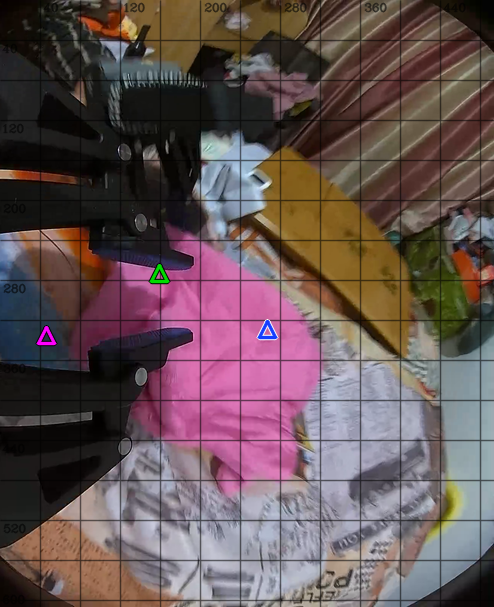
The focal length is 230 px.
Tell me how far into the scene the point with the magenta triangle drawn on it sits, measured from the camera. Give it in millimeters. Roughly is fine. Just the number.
91

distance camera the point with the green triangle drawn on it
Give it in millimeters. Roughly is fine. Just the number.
179

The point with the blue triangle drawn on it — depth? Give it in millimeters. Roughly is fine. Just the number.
198

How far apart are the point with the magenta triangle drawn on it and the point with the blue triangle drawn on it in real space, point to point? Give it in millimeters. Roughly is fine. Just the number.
164

